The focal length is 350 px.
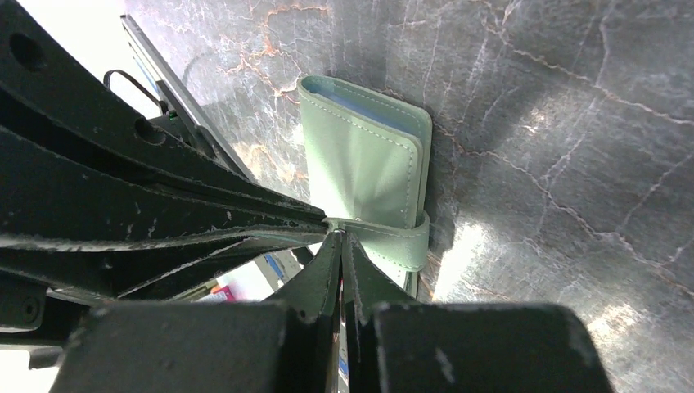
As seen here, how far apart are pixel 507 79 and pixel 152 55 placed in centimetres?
55.1

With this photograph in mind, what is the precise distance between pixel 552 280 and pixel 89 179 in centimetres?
12.9

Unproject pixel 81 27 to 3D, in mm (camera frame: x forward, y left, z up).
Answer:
(572, 431, 279)

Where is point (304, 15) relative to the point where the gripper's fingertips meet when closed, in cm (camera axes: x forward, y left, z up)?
(1.4, 1.8, 10.1)

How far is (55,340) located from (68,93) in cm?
8.0

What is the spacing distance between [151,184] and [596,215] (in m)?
0.120

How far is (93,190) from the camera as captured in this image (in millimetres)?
81

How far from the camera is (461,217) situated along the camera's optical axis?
130 mm

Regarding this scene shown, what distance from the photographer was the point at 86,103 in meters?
0.085

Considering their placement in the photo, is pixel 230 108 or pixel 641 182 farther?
pixel 230 108

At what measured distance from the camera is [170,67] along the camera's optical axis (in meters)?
0.463

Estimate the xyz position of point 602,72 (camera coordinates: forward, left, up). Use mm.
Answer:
(78, -57, 28)

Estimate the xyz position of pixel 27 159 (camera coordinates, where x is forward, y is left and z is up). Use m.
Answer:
(0.068, 0.062, 0.008)

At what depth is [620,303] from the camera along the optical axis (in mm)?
94

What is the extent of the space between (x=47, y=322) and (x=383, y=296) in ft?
0.349

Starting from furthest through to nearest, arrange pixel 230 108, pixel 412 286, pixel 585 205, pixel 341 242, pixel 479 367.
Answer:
pixel 230 108, pixel 412 286, pixel 341 242, pixel 585 205, pixel 479 367

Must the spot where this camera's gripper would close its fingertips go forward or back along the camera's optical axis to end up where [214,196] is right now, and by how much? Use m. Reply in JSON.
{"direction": "back", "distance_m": 0.034}

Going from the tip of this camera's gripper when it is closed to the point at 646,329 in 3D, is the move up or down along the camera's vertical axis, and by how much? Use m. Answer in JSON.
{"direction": "down", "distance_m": 0.017}

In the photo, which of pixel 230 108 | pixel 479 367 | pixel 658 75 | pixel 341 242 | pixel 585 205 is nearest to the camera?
pixel 479 367

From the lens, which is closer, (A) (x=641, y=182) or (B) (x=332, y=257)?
(A) (x=641, y=182)

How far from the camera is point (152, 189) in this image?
98 millimetres

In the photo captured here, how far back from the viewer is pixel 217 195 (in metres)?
0.115

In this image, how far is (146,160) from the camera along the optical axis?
97 mm

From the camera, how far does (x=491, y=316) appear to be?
33 millimetres

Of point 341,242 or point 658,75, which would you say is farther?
point 341,242

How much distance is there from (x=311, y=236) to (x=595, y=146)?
100mm

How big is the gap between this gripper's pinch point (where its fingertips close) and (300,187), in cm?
10.0
